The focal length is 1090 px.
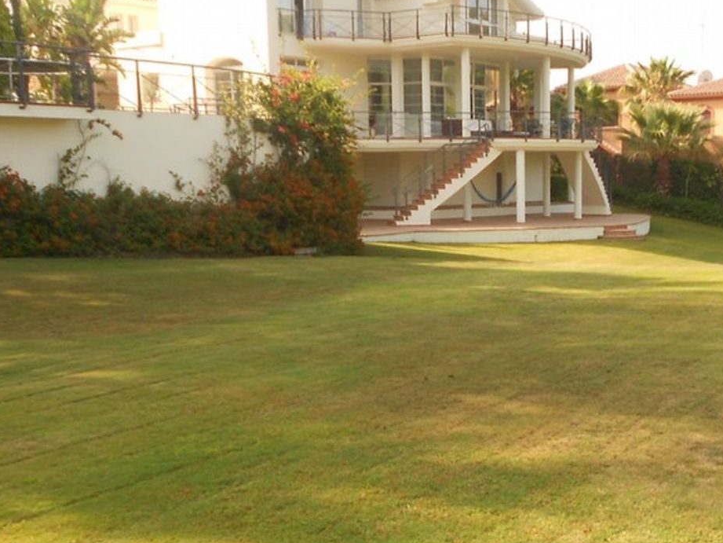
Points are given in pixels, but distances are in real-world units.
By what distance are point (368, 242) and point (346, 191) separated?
5.39 metres

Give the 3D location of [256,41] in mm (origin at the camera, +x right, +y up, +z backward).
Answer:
(-3401, 7568, -38052)

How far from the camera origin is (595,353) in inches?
408

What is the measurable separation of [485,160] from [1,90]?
58.6 feet

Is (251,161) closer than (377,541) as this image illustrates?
No

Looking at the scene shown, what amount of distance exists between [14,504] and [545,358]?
5501 millimetres

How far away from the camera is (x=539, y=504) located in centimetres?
572

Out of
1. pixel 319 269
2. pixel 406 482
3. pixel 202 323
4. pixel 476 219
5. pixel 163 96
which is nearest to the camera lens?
pixel 406 482

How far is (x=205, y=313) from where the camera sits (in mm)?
13793

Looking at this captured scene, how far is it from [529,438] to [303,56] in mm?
32995

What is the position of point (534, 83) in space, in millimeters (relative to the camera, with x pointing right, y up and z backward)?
(6858, 7386, -43732)

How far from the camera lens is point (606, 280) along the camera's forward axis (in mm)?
18246

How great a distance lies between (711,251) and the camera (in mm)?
33345

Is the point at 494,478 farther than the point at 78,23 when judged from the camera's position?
No

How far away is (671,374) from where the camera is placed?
919 centimetres

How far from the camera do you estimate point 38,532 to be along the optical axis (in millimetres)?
5430

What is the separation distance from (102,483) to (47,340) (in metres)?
5.59

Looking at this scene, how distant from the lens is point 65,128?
21.2m

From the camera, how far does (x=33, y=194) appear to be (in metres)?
20.0

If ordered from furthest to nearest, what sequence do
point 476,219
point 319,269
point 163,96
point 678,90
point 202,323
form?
point 678,90 → point 476,219 → point 163,96 → point 319,269 → point 202,323

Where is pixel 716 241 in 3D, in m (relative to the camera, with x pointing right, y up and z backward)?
(12.45, 1.10, -37.67)

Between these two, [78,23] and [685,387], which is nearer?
[685,387]

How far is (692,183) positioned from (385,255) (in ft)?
85.2
